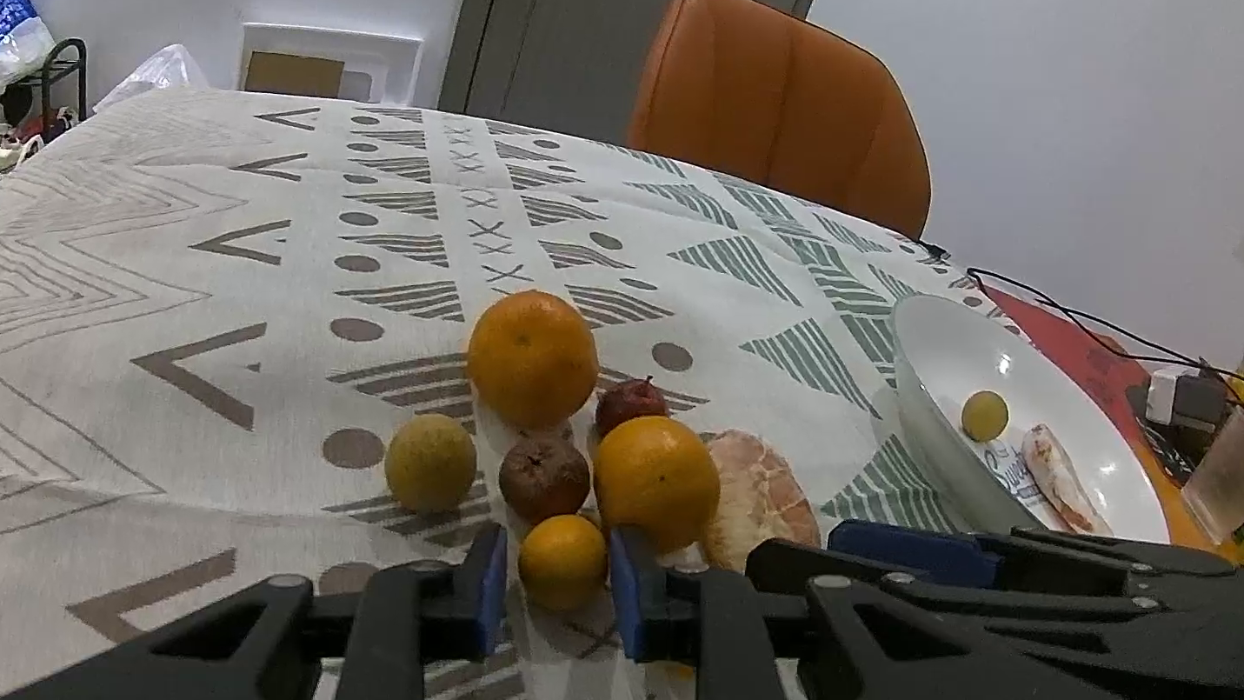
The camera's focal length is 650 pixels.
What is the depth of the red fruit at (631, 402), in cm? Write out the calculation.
Real size ≈ 2.4 cm
Endpoints: (595, 414), (661, 393)
Size in the image = √((661 - 595)² + (414 - 393)²) = 69 px
Distance from the camera = focal length × real size / size in the image = 650 × 2.4 / 69 = 22.6 cm
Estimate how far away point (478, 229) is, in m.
0.310
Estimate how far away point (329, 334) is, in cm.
21.2
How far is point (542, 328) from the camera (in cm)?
20.0
